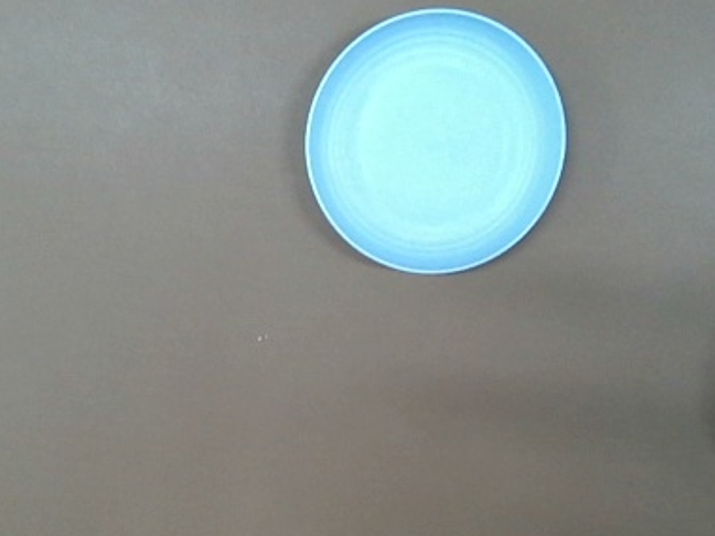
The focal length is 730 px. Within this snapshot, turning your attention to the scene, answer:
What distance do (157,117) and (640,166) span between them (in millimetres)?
391

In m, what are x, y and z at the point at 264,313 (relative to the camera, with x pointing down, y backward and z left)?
(0.039, -0.621, 0.080)

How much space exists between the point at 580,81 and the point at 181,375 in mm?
408

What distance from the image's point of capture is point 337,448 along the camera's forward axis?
638mm

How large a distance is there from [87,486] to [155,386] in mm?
120

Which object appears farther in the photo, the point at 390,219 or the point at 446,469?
the point at 446,469

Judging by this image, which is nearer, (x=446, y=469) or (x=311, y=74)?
(x=311, y=74)

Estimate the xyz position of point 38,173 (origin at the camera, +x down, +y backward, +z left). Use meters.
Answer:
(-0.079, -0.608, 0.268)

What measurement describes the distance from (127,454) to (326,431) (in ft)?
0.603

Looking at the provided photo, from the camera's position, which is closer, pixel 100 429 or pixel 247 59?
pixel 247 59

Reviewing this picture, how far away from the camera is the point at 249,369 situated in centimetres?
62.9

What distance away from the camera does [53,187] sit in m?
0.609

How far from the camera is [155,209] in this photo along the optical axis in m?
0.610

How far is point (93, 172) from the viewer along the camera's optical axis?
60.6cm

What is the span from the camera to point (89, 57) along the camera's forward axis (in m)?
0.593

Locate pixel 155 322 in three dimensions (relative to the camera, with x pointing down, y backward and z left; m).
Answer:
(0.047, -0.624, 0.175)

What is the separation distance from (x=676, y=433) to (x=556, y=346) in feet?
0.435

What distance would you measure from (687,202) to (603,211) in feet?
0.221

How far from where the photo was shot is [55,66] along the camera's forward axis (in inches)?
23.43

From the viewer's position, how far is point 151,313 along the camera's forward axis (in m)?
0.623

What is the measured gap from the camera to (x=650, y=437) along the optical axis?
0.632 meters
